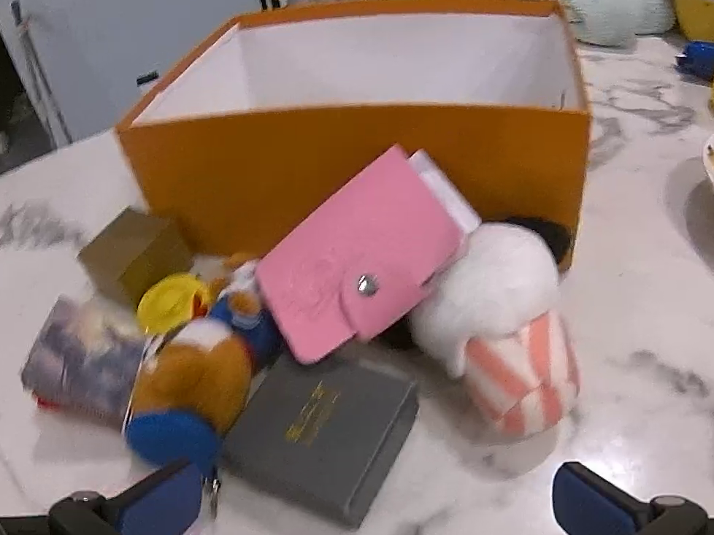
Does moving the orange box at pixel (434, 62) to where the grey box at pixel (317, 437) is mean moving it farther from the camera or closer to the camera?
closer
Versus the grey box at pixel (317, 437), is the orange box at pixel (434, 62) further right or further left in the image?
right
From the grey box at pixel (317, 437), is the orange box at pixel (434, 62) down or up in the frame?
up
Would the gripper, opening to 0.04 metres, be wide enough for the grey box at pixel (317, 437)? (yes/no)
no
